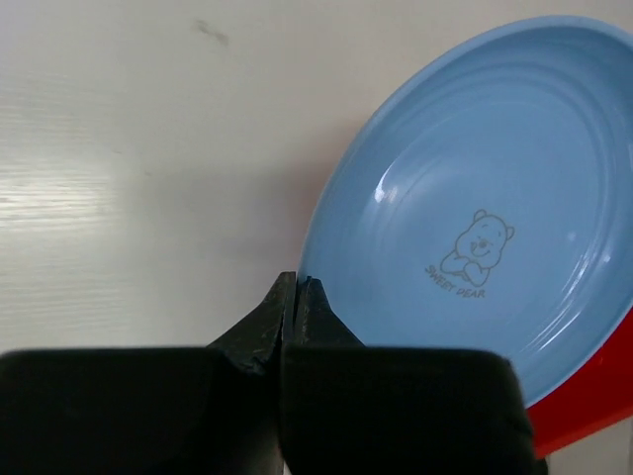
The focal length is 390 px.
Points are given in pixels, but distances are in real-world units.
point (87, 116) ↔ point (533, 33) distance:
261 mm
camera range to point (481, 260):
188 mm
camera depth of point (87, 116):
259 mm
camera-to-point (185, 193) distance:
289 mm
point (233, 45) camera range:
294 mm
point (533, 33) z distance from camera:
134 mm
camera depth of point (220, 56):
291 mm
